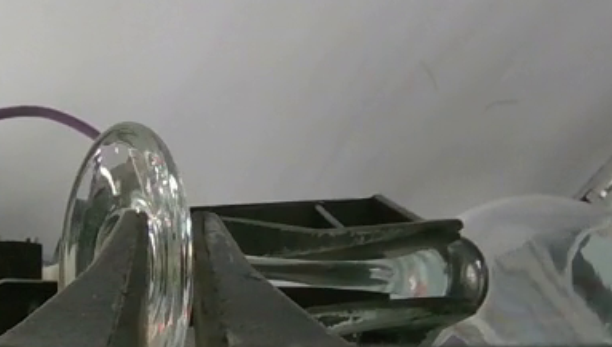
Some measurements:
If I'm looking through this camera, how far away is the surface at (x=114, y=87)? About 689mm
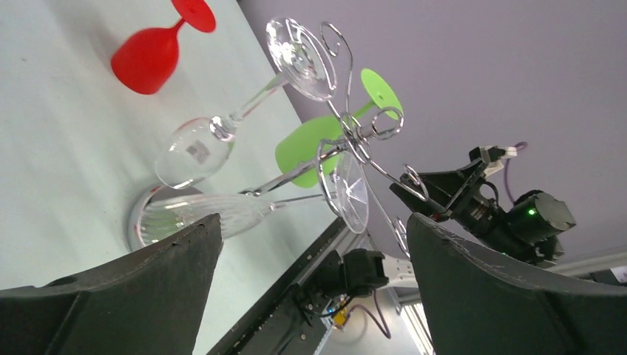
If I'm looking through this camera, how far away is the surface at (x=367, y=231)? About 954mm
